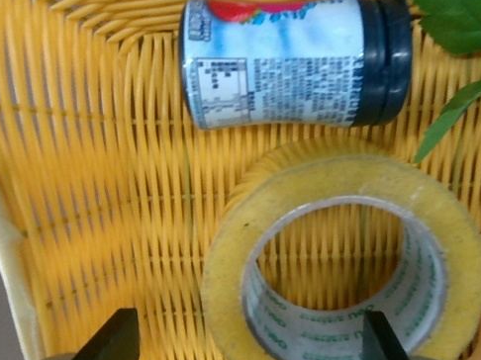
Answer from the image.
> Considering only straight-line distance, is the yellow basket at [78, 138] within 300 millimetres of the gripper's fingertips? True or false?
true
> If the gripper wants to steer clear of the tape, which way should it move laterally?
left
